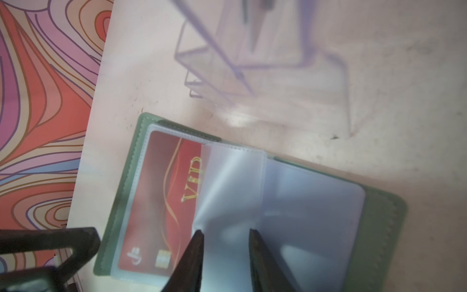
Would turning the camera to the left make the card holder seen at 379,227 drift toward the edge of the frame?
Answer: yes
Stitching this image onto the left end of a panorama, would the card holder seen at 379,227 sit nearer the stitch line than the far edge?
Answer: yes
